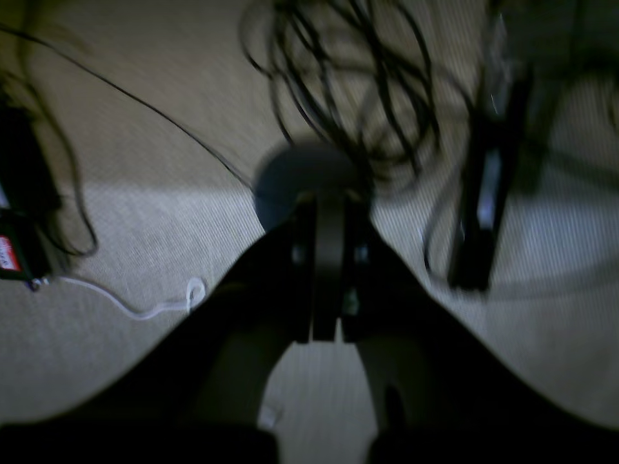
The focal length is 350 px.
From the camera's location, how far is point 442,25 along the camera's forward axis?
0.21 meters

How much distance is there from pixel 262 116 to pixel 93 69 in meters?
0.14

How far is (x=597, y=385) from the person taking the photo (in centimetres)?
26.0

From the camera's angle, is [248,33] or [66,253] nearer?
[248,33]

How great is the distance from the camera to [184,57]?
25.8 centimetres

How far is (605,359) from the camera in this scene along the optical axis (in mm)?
252

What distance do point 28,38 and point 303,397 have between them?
0.38 m

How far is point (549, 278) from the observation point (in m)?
0.25

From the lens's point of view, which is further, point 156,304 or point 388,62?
point 156,304

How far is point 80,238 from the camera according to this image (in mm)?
355

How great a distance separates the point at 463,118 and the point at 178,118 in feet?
0.69

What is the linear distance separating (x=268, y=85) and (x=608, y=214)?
0.812 ft

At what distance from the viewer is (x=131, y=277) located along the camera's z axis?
354mm

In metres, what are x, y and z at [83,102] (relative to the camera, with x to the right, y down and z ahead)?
(-0.184, -0.106, 0.297)

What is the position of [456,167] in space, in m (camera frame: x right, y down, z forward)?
(0.105, -0.046, 0.244)

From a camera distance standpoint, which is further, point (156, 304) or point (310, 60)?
point (156, 304)

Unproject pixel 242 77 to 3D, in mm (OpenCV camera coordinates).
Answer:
(-47, -110, 252)

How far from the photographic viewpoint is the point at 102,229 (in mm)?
342

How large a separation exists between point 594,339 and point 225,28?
0.35 metres

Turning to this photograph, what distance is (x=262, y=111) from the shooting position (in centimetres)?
25.8

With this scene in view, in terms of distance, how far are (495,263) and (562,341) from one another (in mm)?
84
